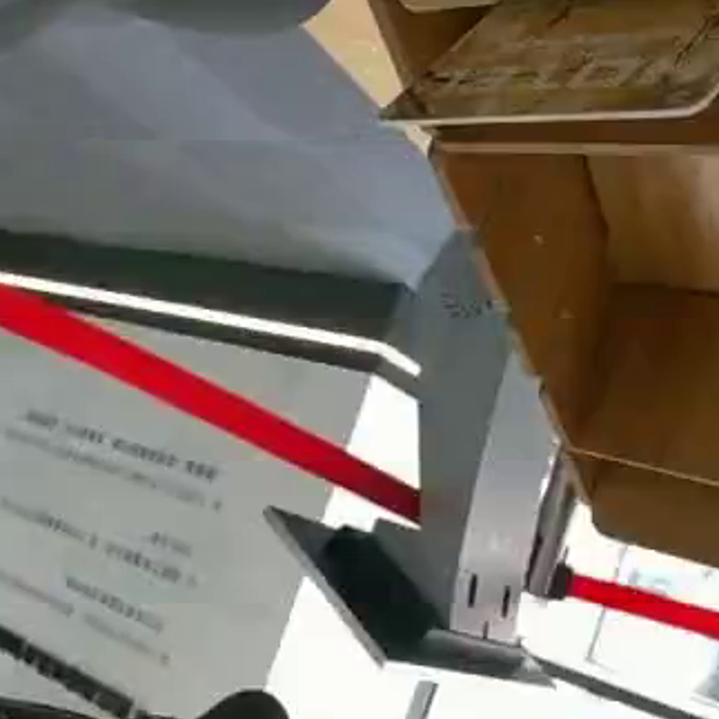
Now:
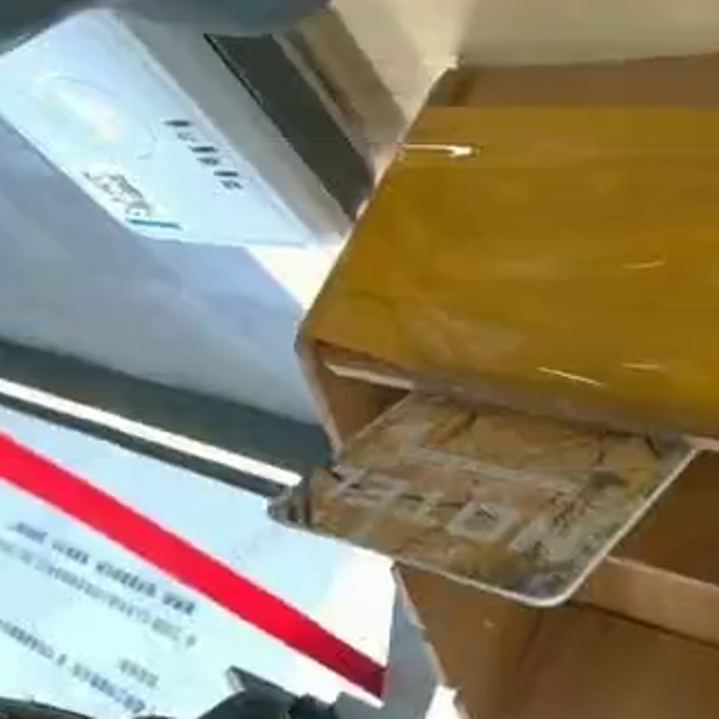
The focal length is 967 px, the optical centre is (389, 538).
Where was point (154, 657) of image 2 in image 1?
[183, 526]
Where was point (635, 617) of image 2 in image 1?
[708, 290]
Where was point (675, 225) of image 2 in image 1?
out of view
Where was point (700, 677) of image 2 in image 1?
out of view
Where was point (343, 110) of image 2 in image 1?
out of view
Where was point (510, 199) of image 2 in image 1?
out of view
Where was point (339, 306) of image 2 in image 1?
out of view
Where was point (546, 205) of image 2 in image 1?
out of view
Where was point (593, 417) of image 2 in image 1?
out of view
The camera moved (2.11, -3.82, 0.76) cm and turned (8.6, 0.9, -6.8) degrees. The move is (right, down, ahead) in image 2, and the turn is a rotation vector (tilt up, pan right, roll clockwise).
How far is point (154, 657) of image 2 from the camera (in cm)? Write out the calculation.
In image 1: (183, 526)
Lens distortion: small
Corrected for the turn = (183, 526) rotated by (-8.6, -0.9, 6.8) degrees = (160, 646)
Parallax in y = 646 - 657 = -11 px
Pixels from centre = 646 - 538 = 108 px
Depth = (focal length · move down - pixels from centre · move ahead) / parallax = (967 · (-3.82) - 108 · 0.76) / (-11) = (-3693.94 - 82.08) / (-11) = -3776.02 / (-11) = 343.3 cm
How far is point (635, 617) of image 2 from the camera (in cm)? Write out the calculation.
In image 1: (708, 290)
Lens distortion: small
Corrected for the turn = (708, 290) rotated by (-8.6, -0.9, 6.8) degrees = (702, 478)
Parallax in y = 478 - 617 = -139 px
Pixels from centre = 478 - 538 = -60 px
Depth = (focal length · move down - pixels from centre · move ahead) / parallax = (967 · (-3.82) - (-60) · 0.76) / (-139) = (-3693.94 - (-45.6)) / (-139) = -3648.34 / (-139) = 26.2 cm
